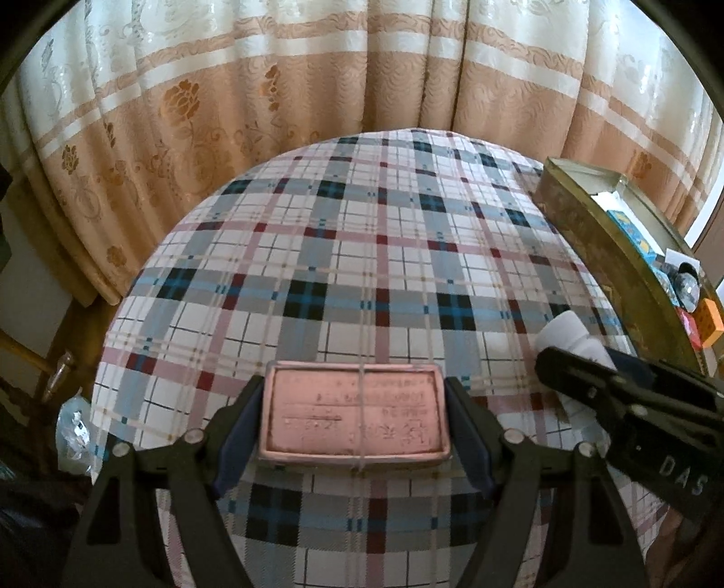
1. Please report the distance between the lens and the flat pink box near [354, 414]. Use a full sentence.
The estimated depth of the flat pink box near [354, 414] from the camera is 99 mm.
2. From where this photo was taken, how far away is point [130, 189]? Use a full sentence.
The image puts point [130, 189] at a depth of 410 mm.
3. What is the depth value of the plaid tablecloth near [362, 253]? Use a full sentence.
From the lens, the plaid tablecloth near [362, 253] is about 168 mm away.
4. Of the two, point [143, 207] and point [465, 408], which is closest to the camera? Use a full sentence.
Of point [143, 207] and point [465, 408], the one in front from the camera's view is point [465, 408].
